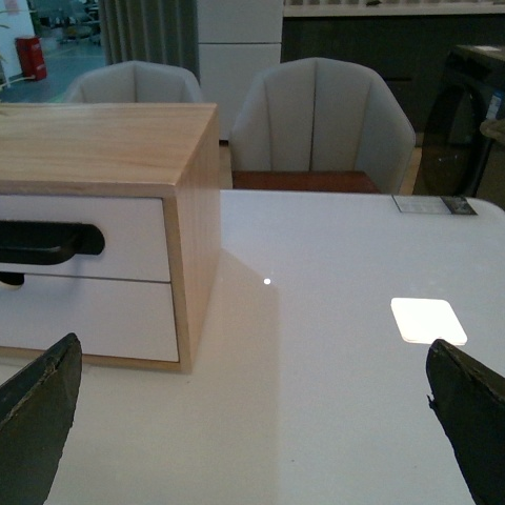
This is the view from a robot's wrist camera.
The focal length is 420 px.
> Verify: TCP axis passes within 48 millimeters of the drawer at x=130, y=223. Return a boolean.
false
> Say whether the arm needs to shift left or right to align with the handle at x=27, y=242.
That's left.
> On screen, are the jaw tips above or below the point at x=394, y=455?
In the photo, the jaw tips are above the point at x=394, y=455.
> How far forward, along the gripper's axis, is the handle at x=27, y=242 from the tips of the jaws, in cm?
Close to 21.9 centimeters.
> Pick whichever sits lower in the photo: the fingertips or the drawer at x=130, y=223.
In the photo, the fingertips appear lower than the drawer at x=130, y=223.
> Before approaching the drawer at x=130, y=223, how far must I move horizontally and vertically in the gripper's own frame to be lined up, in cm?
It's 8.0 centimeters left and 7.7 centimeters down in the gripper's frame.
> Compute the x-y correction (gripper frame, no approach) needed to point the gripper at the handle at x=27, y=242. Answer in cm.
The sideways and vertical offset from the gripper's axis to the handle at x=27, y=242 is 16.2 centimeters left and 8.8 centimeters down.
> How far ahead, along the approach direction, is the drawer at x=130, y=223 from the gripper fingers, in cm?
23.2 centimeters in the pointing direction.
